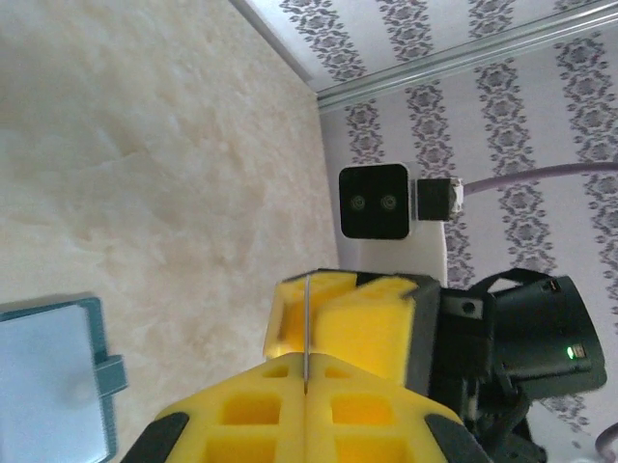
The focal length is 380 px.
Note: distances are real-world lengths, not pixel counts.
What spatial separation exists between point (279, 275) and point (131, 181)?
9.77 inches

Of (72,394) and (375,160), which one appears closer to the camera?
(72,394)

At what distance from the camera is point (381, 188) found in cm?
20.5

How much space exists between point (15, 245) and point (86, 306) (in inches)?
2.11

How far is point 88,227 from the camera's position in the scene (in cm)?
25.6

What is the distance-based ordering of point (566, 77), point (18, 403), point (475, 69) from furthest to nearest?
point (475, 69) → point (566, 77) → point (18, 403)

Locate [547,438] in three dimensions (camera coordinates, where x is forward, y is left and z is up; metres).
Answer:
(0.272, -0.178, -0.148)

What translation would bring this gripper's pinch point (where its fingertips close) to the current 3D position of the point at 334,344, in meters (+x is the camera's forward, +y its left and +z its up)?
(0.036, -0.010, -0.003)

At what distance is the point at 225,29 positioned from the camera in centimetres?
47.3

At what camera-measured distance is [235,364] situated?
1.253 feet

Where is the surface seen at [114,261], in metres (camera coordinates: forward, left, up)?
(0.270, 0.135, -0.019)

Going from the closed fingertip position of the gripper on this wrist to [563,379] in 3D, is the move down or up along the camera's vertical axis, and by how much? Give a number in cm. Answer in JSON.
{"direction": "down", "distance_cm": 5.4}

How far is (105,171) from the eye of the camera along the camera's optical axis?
0.276m

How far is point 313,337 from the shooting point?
130mm

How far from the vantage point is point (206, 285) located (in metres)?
0.361

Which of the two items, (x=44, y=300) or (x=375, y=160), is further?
(x=375, y=160)

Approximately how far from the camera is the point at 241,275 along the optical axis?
1.376 feet

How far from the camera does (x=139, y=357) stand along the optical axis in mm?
277

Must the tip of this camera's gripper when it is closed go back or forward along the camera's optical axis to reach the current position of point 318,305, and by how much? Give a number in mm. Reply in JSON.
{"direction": "forward", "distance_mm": 55}

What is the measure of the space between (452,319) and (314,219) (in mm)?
473

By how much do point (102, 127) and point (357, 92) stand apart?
63.5cm

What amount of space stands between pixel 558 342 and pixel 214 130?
1.183ft

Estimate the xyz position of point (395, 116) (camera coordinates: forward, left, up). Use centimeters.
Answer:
(79.4, -19.4, 24.8)

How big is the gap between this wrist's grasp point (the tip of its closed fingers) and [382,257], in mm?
135

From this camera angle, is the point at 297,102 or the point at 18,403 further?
the point at 297,102

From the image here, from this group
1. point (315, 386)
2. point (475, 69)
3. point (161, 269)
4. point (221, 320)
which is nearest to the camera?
point (315, 386)

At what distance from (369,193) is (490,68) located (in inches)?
26.66
